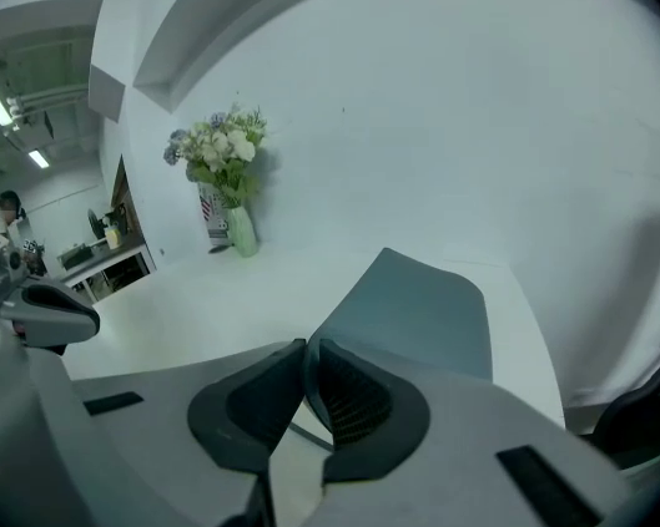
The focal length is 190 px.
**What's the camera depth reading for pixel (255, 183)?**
Approx. 383 millimeters.

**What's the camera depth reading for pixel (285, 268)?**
Approx. 383 millimeters.

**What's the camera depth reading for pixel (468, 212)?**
Approx. 268 millimeters.

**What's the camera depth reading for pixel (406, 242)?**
Approx. 342 millimeters.

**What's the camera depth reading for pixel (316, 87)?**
Approx. 272 millimeters.

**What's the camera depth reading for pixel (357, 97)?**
Approx. 256 millimeters.

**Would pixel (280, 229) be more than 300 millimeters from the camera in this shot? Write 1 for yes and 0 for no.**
1

